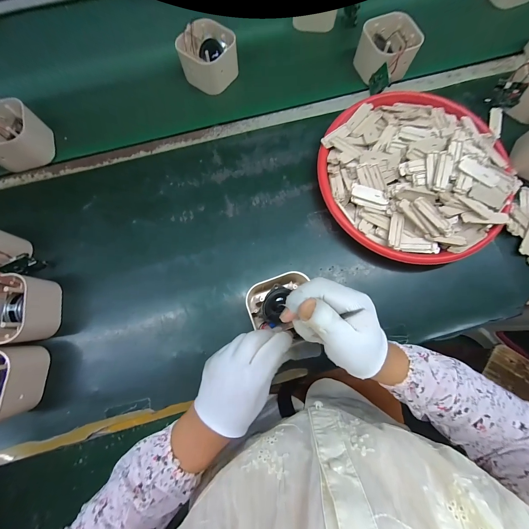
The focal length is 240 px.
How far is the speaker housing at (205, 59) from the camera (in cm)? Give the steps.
Opposite edges: (208, 18), (208, 95)
Real size: about 14.0 cm
Size in the image = 95 - 18 = 77 px
Distance = focal length * real size / size in the image = 240 * 14.0 / 77 = 43.6 cm
